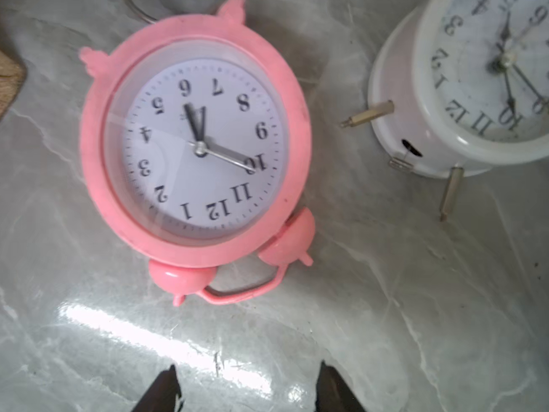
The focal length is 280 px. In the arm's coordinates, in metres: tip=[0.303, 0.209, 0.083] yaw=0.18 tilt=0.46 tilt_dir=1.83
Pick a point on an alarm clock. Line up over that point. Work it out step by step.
Alarm clock: at (196, 137)
Spot straight below the gripper: (247, 314)
Error right in the image ≈ -0.024 m
Error up in the image ≈ 0.090 m
Image right, in the arm's axes = (cos(yaw), sin(yaw)) = (cos(0.18), sin(0.18)) = (0.984, 0.179)
Image up, in the arm's axes = (-sin(yaw), cos(yaw)) = (-0.179, 0.984)
Move = error right × image right + error up × image up = -0.024 × (0.984, 0.179) + 0.090 × (-0.179, 0.984) = (-0.040, 0.084) m
Goal = tip + move = (0.303, 0.209) + (-0.040, 0.084) = (0.263, 0.293) m
Length of the move = √((-0.040)² + 0.084²) = 0.093 m
Lined up before the move (within 0.02 m)? 0.093 ≥ 0.02, so no
